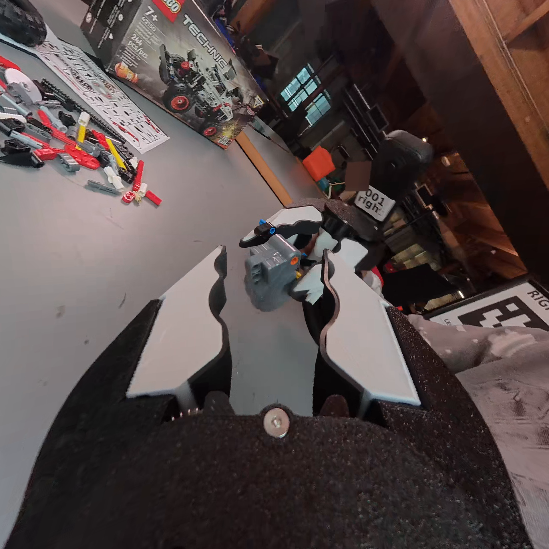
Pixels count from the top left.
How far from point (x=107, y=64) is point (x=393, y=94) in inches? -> 231.0 inches
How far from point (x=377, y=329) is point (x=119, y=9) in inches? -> 18.5 inches
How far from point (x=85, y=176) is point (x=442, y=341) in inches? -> 20.0 inches
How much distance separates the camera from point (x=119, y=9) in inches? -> 11.4 inches
